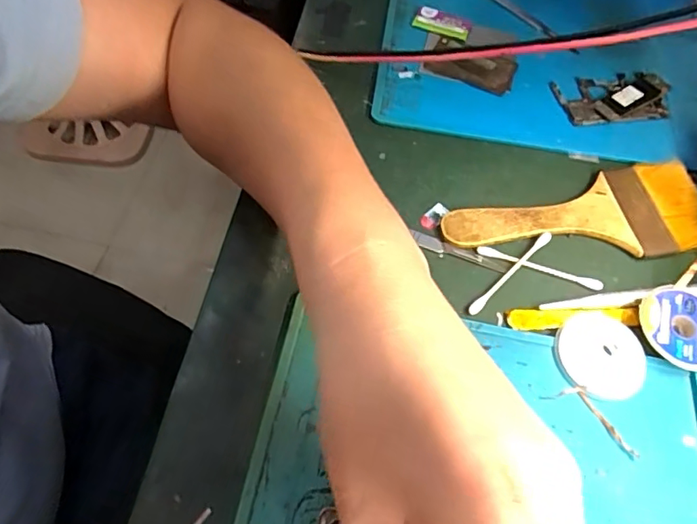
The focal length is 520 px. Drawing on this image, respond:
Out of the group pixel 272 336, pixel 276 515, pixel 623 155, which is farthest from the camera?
pixel 623 155

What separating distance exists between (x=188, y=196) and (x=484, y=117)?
101.2 cm

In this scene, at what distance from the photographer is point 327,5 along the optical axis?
0.402m

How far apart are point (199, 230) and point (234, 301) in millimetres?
950

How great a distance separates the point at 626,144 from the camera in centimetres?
34.6

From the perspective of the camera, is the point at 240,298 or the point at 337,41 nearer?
the point at 240,298

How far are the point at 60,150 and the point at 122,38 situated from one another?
1144 mm

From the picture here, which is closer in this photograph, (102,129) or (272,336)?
(272,336)

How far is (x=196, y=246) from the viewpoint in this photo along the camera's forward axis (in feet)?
3.790

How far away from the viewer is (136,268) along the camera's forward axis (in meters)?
1.111

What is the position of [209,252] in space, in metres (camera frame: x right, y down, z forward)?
(-0.312, -0.020, 1.153)

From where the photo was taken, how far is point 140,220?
1.178 meters

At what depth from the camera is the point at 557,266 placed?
0.968ft

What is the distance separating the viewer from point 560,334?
27.1cm

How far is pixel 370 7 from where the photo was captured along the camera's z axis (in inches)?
16.03

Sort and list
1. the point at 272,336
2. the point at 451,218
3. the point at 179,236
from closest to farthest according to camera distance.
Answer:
the point at 272,336
the point at 451,218
the point at 179,236

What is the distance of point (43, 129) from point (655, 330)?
136.7 cm

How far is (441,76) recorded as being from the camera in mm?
370

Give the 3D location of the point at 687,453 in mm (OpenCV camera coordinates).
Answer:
(162, 92, 246)

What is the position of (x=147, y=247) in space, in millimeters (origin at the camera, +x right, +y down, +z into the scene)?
(-445, -32, 1140)

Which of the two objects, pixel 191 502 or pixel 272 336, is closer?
pixel 191 502

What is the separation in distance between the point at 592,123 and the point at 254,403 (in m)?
0.288

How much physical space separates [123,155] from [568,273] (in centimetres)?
122.2
